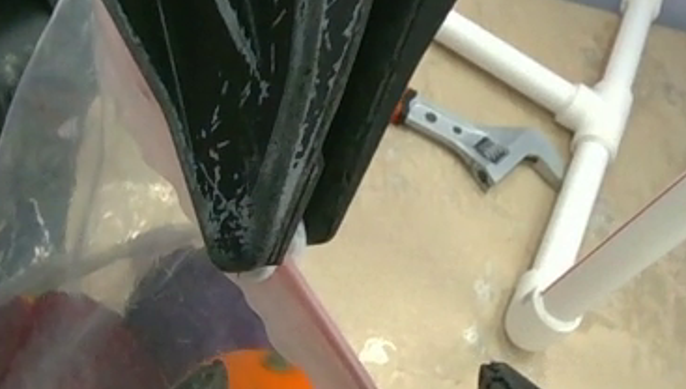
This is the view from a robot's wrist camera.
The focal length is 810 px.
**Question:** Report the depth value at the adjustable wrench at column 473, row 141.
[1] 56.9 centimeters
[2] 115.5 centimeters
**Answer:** [1] 56.9 centimeters

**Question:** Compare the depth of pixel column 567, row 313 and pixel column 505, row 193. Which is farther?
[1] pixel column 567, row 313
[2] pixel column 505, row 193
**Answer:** [2] pixel column 505, row 193

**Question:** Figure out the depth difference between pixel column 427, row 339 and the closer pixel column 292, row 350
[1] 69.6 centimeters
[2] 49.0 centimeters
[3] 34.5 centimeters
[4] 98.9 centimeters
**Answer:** [3] 34.5 centimeters

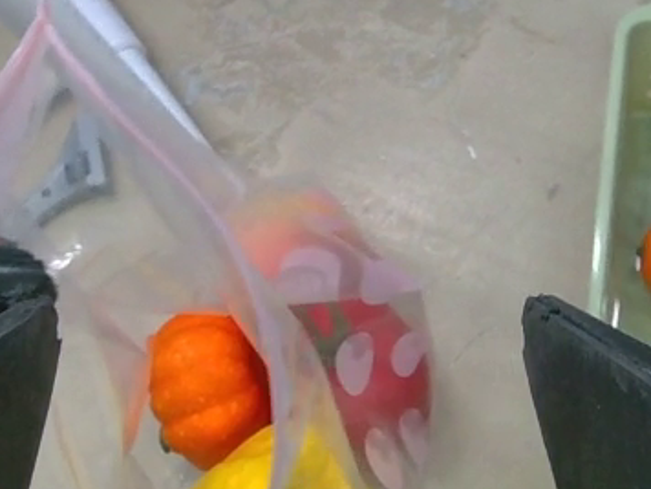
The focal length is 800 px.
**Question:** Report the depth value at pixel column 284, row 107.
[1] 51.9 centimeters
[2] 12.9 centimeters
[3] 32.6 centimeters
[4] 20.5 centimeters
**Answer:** [1] 51.9 centimeters

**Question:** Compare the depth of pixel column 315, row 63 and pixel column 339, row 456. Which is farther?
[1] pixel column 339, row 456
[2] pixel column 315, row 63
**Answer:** [2] pixel column 315, row 63

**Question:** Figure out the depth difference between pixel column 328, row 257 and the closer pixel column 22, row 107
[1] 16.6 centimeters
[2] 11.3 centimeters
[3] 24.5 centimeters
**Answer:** [1] 16.6 centimeters

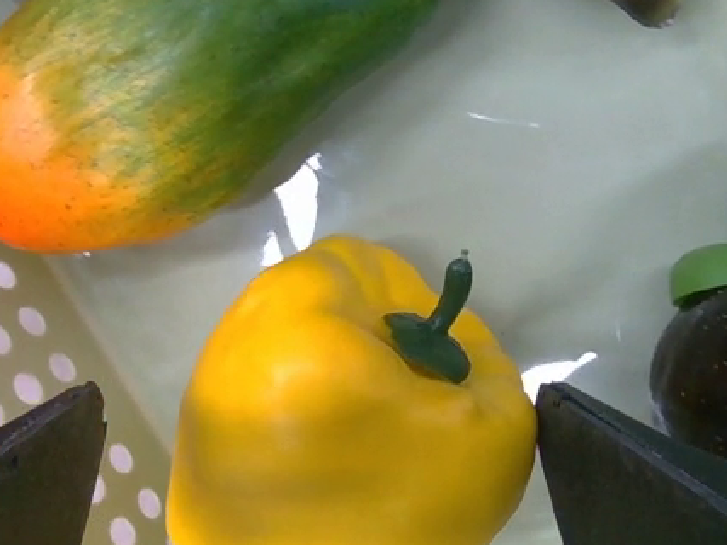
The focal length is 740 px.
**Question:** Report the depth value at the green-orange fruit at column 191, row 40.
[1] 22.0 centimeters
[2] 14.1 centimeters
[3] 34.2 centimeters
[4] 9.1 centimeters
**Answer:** [2] 14.1 centimeters

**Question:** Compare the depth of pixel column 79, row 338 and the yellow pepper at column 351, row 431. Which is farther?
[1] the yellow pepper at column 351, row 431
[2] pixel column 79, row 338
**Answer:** [2] pixel column 79, row 338

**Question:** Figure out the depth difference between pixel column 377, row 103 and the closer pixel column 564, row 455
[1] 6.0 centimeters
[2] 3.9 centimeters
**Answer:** [1] 6.0 centimeters

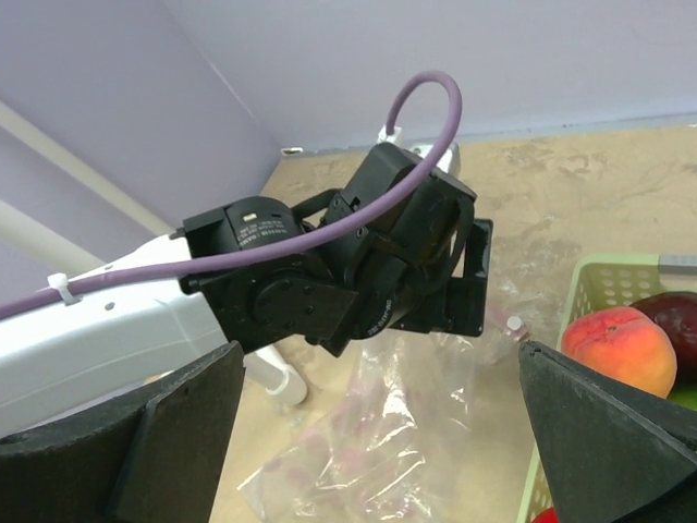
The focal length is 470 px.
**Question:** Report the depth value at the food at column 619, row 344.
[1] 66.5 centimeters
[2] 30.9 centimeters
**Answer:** [2] 30.9 centimeters

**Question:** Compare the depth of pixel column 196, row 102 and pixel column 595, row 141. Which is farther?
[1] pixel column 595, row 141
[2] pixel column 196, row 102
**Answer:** [2] pixel column 196, row 102

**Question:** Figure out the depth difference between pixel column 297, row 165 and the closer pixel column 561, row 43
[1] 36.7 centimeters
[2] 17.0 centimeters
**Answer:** [1] 36.7 centimeters

